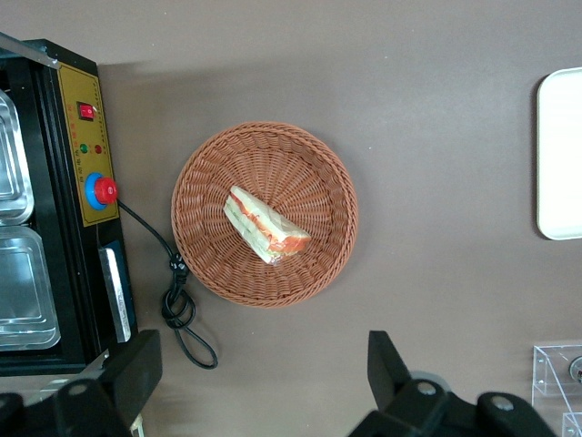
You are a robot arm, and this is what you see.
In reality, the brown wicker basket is 29cm wide.
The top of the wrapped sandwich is 12cm above the tabletop.
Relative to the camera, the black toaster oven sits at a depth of 50cm.
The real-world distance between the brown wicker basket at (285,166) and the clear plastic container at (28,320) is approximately 47cm.
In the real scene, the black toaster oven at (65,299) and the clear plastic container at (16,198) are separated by 16cm, point to point.
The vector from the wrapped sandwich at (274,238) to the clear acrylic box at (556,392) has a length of 59cm.
